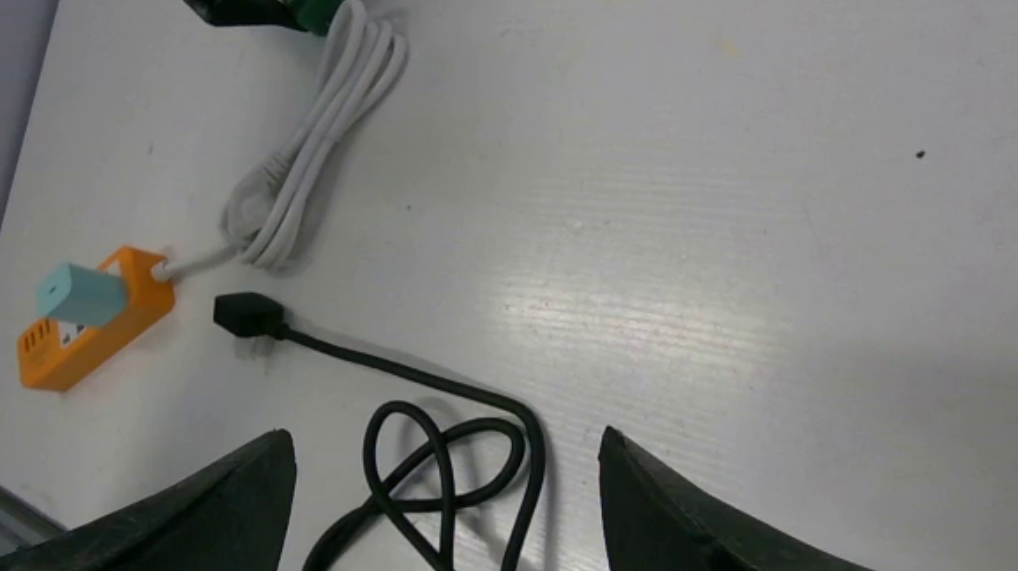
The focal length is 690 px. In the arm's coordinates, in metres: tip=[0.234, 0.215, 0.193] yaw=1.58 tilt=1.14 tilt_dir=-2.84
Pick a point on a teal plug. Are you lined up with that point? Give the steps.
Teal plug: pixel (78, 296)
Spot straight below the gripper: (686, 471)
Offset right in the picture ≈ -0.377 m
Offset up in the picture ≈ 0.117 m
Picture right, in the arm's axes = (cos(yaw), sin(yaw)) = (cos(1.58), sin(1.58)) = (-0.009, 1.000)
Picture up, in the arm's axes = (-sin(yaw), cos(yaw)) = (-1.000, -0.009)
Move = offset right × picture right + offset up × picture up = -0.377 × (-0.009, 1.000) + 0.117 × (-1.000, -0.009) = (-0.114, -0.378) m
New position = tip + move = (0.234, 0.215) + (-0.114, -0.378) = (0.120, -0.163) m
Distance to move = √((-0.114)² + (-0.378)²) = 0.395 m
Lined up (within 0.02 m)? 0.395 ≥ 0.02, so no
